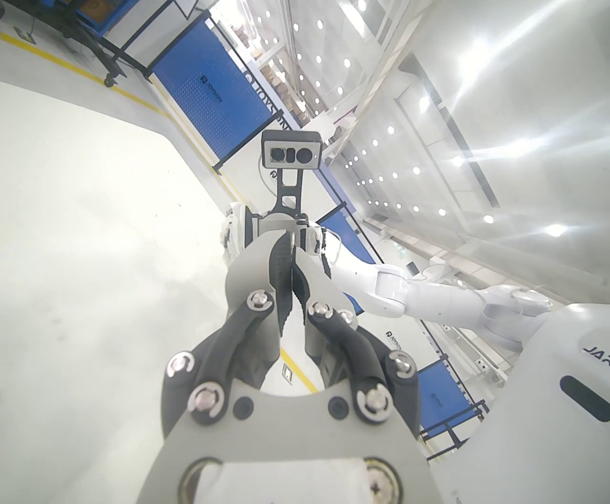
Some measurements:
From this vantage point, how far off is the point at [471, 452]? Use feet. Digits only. 1.0
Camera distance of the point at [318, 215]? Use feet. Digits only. 10.1
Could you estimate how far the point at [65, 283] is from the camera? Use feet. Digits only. 0.7
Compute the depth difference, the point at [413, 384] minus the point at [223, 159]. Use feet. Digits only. -9.9
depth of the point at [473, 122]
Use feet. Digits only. 11.6
